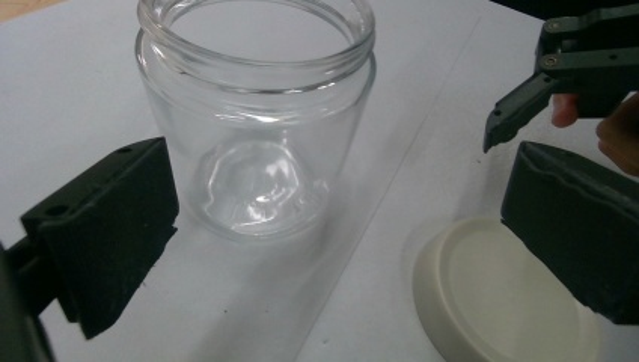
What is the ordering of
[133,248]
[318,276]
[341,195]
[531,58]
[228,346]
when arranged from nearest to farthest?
[133,248], [228,346], [318,276], [341,195], [531,58]

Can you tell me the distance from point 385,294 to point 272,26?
24.6 centimetres

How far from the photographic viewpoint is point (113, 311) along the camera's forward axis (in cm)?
6.5

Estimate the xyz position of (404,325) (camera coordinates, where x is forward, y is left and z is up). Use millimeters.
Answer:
(156, -41, -69)

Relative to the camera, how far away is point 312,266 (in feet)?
0.545

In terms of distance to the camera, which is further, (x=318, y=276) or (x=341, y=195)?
(x=341, y=195)

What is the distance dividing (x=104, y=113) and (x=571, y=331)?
0.910 feet

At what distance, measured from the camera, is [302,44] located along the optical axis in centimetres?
28.3

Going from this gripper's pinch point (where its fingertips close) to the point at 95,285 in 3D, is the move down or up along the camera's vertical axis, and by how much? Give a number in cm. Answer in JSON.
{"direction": "down", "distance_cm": 2.4}

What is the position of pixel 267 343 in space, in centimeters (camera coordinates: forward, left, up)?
(14.2, 2.3, -7.0)

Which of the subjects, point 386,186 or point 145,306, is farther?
point 386,186

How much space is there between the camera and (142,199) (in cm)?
7.2

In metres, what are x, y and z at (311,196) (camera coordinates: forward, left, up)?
(0.191, 0.005, -0.009)

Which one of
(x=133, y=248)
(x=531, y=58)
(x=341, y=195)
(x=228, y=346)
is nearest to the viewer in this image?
(x=133, y=248)

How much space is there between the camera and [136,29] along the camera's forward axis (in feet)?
0.847

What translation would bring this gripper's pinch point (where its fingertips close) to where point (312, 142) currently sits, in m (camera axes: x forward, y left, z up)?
(0.109, 0.009, 0.021)

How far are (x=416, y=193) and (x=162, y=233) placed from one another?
0.160 m

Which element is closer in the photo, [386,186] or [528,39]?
[386,186]

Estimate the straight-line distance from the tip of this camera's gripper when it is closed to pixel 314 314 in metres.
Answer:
0.080

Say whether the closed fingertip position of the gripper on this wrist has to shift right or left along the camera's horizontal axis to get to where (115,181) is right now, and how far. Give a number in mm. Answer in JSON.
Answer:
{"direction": "left", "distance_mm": 45}

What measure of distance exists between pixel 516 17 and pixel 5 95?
502 mm

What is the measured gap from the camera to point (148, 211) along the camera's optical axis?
7.5 centimetres

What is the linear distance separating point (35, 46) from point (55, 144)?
3.88 inches

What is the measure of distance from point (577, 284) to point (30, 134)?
9.93 inches

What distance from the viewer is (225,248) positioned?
0.164 metres

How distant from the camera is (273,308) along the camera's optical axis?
0.494ft

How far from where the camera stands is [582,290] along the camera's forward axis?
0.066 meters
